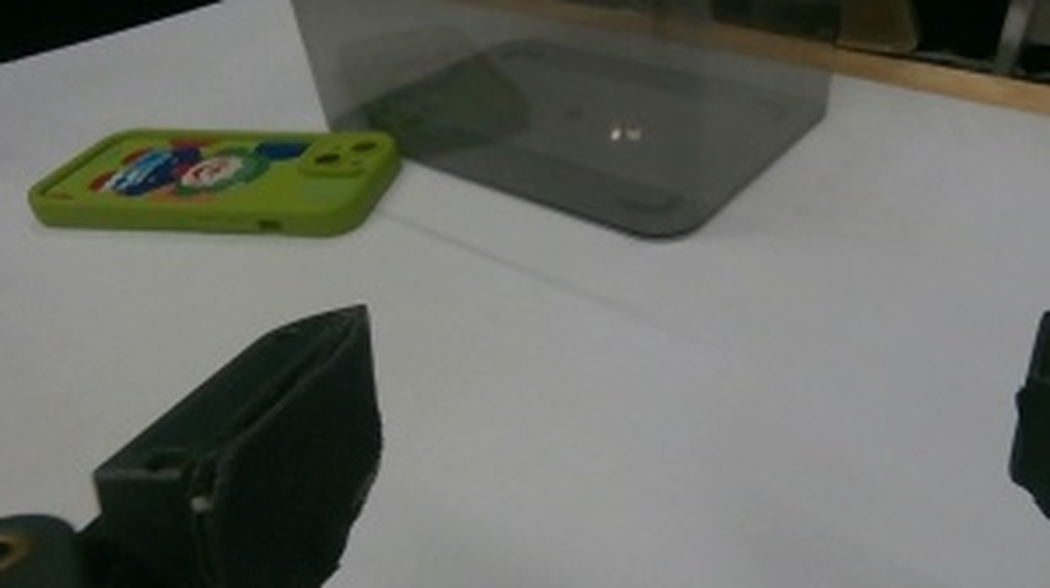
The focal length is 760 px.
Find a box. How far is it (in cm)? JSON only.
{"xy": [575, 36], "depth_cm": 27.2}
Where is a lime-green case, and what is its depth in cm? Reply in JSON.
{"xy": [194, 180], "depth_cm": 34.0}
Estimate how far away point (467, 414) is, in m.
0.234
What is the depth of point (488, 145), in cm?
33.0
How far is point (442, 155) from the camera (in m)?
0.352
